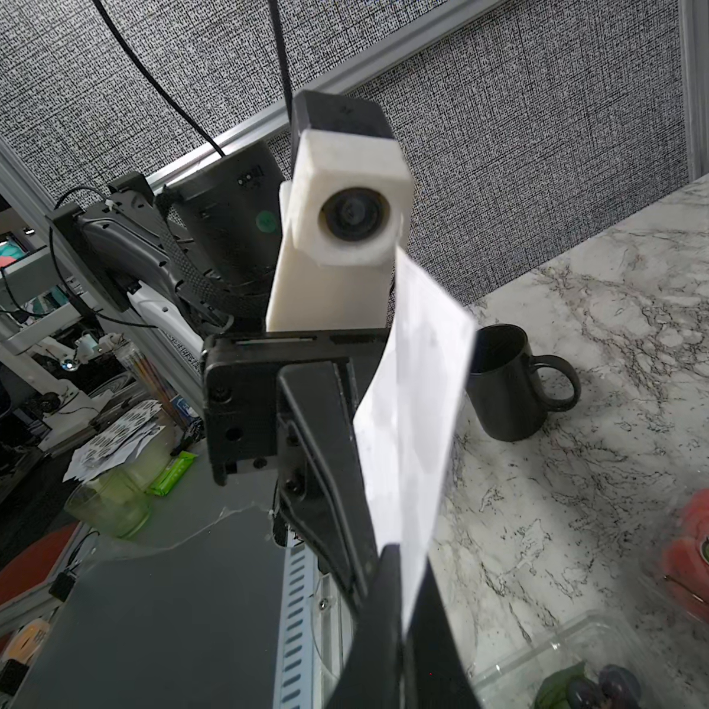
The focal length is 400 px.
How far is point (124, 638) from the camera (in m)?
0.496
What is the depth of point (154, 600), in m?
0.523
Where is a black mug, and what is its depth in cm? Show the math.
Location: (511, 402)
Edge pixels: (472, 404), (546, 355)
Span in the image = √((546 - 472)² + (404 - 355)²) = 89 px
Real span ≈ 9.6 cm
Distance from the camera = focal length × real span / span in the image = 400 × 9.6 / 89 = 43.1 cm
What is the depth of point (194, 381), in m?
0.788
